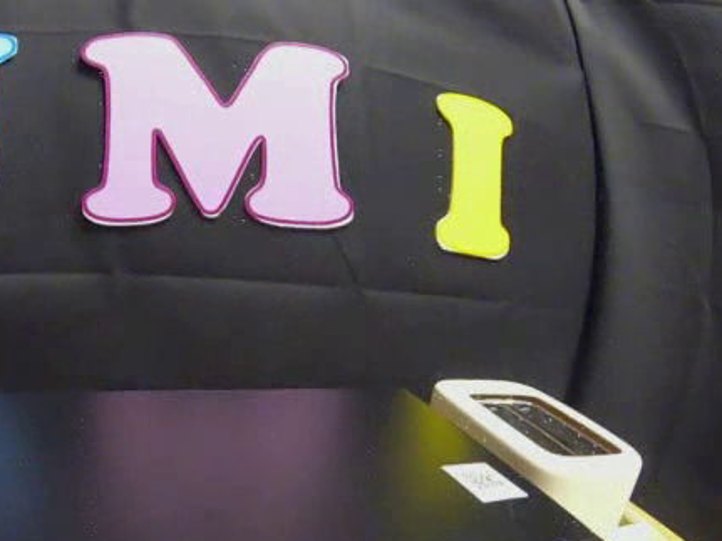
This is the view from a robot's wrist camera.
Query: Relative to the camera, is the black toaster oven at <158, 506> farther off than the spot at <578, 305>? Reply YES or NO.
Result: NO.
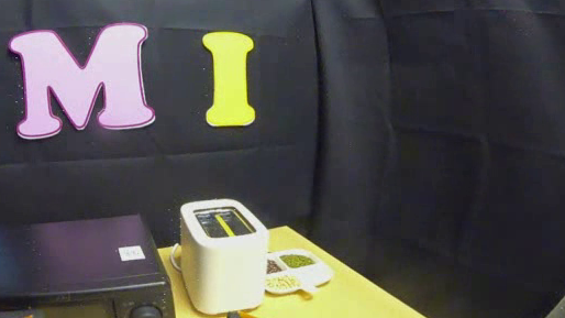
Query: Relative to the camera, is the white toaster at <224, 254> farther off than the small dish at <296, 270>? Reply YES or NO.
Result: NO.
